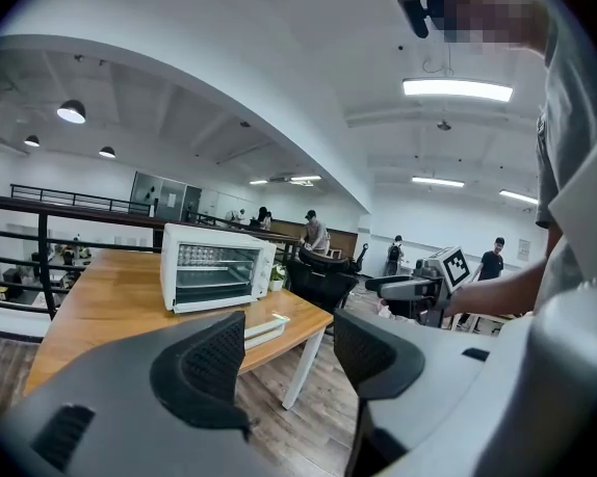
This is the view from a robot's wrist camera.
shallower of the spot at pixel column 424, row 208 and the spot at pixel column 262, row 102:
the spot at pixel column 262, row 102
the spot at pixel column 169, row 312 observed depth:
0.4 m
the spot at pixel column 255, row 109 camera range:
1.3 m
depth of the spot at pixel column 387, row 269:
3.9 m
the spot at pixel column 303, row 254 distance from lens:
1.0 m
depth to the spot at pixel column 393, row 189:
4.5 m
the spot at pixel column 387, row 269 to the spot at pixel column 393, row 189 dist:
2.5 m
